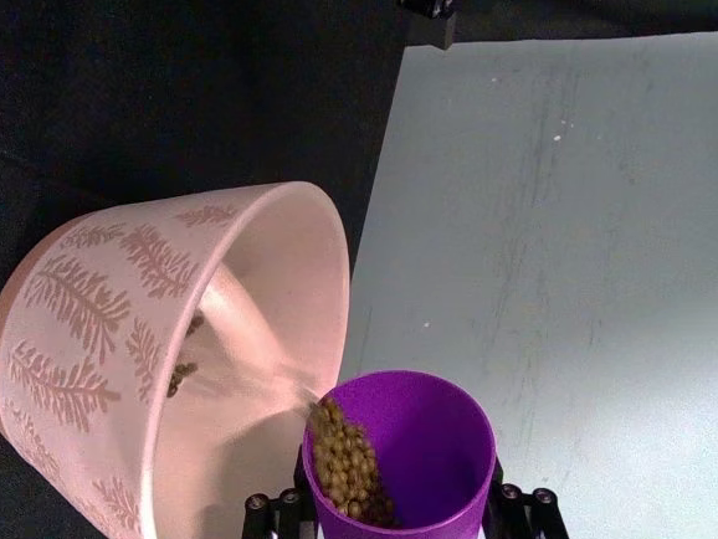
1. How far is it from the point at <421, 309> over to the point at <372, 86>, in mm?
400
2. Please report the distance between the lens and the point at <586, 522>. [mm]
648
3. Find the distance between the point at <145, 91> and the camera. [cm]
19.6
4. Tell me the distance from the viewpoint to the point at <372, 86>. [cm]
43.0
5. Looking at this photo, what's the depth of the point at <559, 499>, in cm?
66.1
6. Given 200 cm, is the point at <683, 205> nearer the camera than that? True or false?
True
